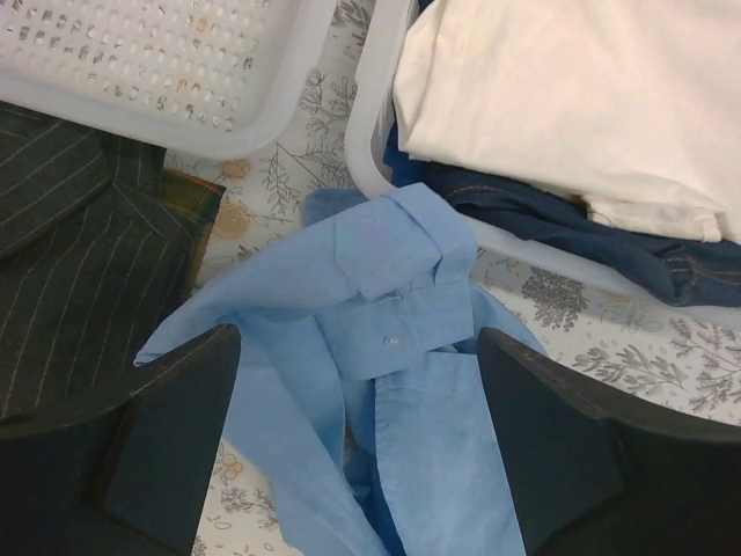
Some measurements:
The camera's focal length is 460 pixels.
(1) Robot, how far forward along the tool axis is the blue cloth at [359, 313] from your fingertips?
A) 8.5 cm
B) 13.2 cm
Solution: A)
